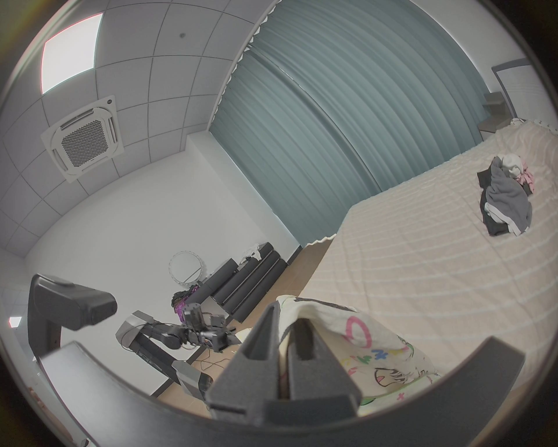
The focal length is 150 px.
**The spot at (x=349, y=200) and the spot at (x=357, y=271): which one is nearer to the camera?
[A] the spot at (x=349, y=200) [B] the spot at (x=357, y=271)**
B

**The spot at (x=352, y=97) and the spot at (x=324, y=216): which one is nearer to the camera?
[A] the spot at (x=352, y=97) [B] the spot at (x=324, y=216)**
A

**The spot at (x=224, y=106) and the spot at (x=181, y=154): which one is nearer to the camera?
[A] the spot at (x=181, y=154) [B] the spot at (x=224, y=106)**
B

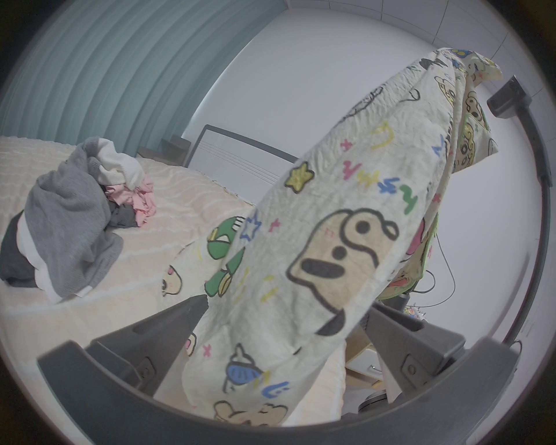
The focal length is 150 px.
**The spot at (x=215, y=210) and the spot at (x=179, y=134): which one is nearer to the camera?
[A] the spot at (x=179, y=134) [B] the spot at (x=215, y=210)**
B

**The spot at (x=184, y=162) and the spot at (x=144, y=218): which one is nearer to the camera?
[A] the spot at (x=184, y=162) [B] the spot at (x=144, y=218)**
B

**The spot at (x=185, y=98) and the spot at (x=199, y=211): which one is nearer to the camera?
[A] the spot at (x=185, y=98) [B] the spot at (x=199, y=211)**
B

